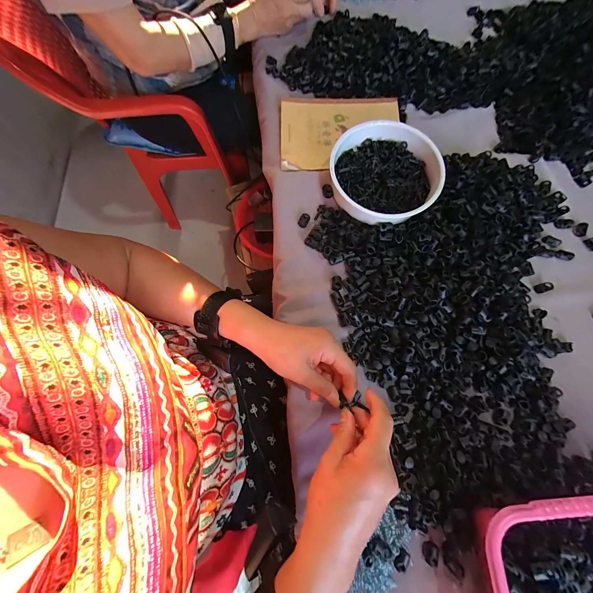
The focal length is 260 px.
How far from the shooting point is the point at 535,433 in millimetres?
322

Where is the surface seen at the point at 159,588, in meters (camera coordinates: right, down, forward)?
(-0.095, 0.203, 0.177)

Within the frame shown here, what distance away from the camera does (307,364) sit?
282 mm

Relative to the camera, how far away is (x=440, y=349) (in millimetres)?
333

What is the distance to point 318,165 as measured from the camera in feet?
1.40

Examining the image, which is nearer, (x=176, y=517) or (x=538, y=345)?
(x=176, y=517)

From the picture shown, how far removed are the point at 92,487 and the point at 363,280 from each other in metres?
0.34

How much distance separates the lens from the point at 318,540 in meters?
0.21

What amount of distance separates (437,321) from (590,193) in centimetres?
34.4

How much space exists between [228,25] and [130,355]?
2.011 ft

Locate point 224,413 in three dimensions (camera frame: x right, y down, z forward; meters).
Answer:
(-0.094, 0.151, 0.330)

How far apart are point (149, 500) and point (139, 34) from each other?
2.048 feet

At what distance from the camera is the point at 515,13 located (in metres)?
0.52

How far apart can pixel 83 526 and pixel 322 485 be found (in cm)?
17.9

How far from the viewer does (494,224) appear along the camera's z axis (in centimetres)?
36.0

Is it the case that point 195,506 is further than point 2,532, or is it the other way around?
point 195,506

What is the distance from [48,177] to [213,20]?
829mm

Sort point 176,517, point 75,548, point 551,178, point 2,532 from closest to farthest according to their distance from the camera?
point 2,532
point 75,548
point 176,517
point 551,178

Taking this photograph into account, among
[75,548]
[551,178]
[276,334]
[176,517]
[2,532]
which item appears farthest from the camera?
[551,178]

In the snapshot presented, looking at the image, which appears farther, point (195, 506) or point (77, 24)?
point (77, 24)

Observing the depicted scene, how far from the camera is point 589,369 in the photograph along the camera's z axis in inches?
13.54

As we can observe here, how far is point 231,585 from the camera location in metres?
0.34

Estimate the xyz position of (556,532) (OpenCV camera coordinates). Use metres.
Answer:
(0.262, 0.237, 0.256)
